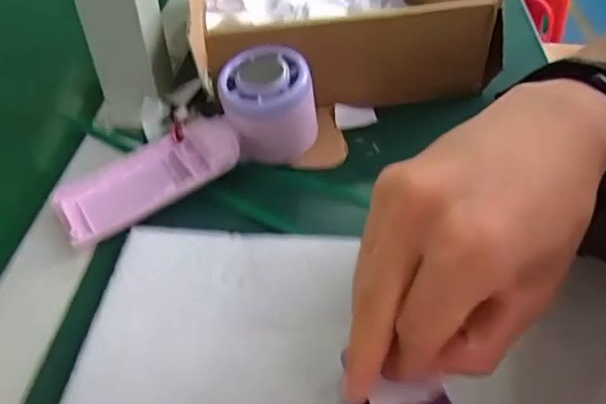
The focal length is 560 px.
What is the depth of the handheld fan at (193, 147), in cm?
34.0
